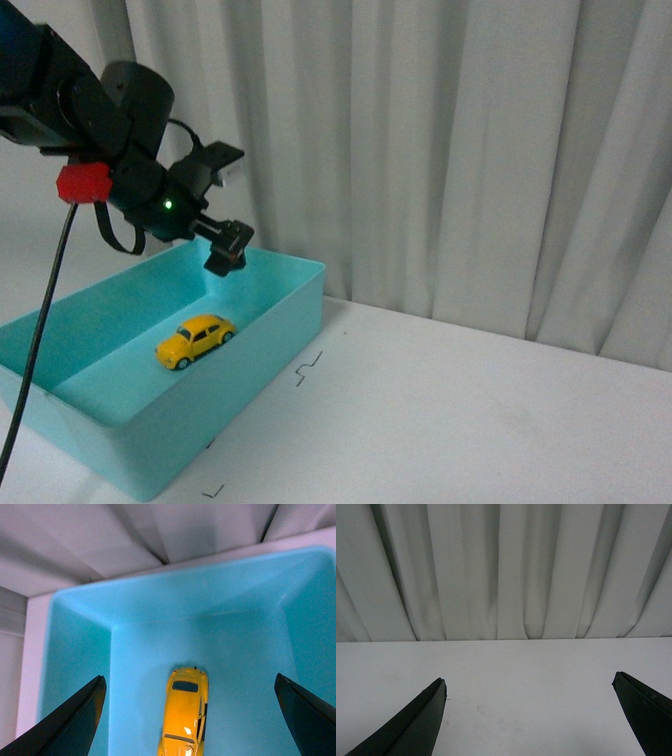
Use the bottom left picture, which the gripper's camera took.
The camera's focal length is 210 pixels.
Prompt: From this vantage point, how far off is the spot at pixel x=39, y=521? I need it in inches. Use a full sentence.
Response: Relative to the camera, the spot at pixel x=39, y=521 sits at a depth of 7.0 in.

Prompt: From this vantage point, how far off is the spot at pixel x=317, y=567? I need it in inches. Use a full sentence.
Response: Relative to the camera, the spot at pixel x=317, y=567 sits at a depth of 6.3 in.

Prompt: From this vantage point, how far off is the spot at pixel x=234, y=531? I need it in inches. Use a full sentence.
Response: Relative to the camera, the spot at pixel x=234, y=531 sits at a depth of 9.1 in.

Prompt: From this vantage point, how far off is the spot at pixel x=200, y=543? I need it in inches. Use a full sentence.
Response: Relative to the camera, the spot at pixel x=200, y=543 sits at a depth of 9.6 in.

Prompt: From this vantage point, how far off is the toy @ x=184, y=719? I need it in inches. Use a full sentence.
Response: Relative to the camera, the toy @ x=184, y=719 sits at a depth of 7.9 in.

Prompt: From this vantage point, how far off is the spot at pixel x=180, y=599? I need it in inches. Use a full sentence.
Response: Relative to the camera, the spot at pixel x=180, y=599 sits at a depth of 8.6 in.

